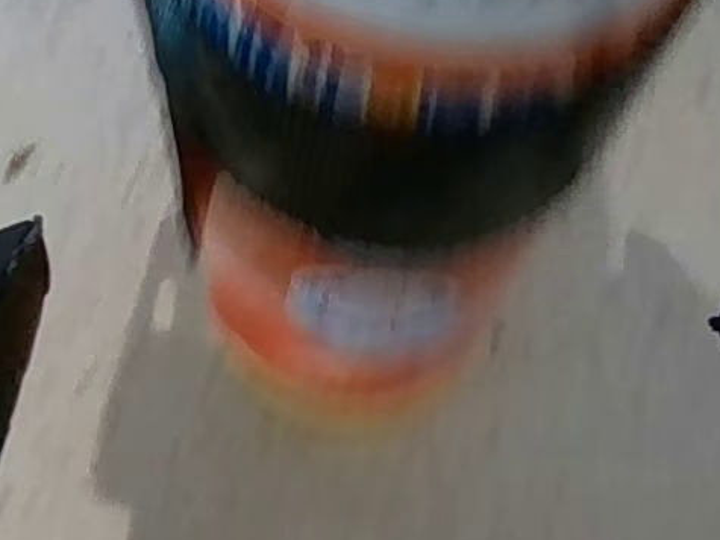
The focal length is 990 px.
- What depth would a depth sensor at the camera report for point (661, 334)?
Options: 39 centimetres | 20 centimetres | 5 centimetres | 10 centimetres
- 20 centimetres
- What depth would a depth sensor at the camera report for point (172, 375)?
Options: 18 centimetres | 9 centimetres
- 18 centimetres
- What depth would a depth sensor at the camera report for point (620, 440)?
Options: 19 centimetres | 10 centimetres
- 19 centimetres
